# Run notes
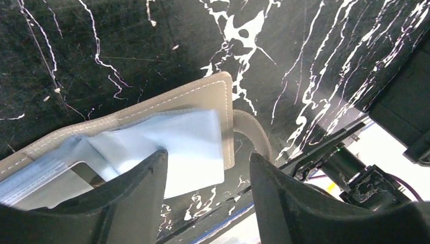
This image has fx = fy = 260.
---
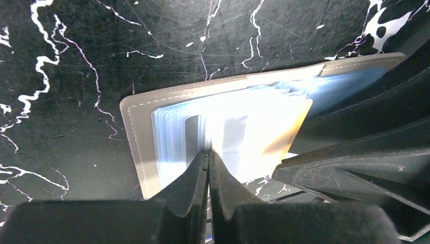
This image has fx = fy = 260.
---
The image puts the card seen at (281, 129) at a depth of 0.161 meters.
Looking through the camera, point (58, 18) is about 0.072 meters away.
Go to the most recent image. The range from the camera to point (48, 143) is 0.109 meters.
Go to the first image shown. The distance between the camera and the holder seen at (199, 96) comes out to 0.132 meters.
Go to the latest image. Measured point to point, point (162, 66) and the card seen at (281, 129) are 0.091 meters apart.
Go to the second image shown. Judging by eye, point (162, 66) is 0.099 meters from the camera.
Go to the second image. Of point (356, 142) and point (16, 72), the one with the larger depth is point (356, 142).
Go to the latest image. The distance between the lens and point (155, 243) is 0.031 meters.
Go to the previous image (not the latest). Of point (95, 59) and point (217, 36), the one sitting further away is point (217, 36).
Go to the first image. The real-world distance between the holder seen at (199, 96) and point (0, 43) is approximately 0.081 meters.
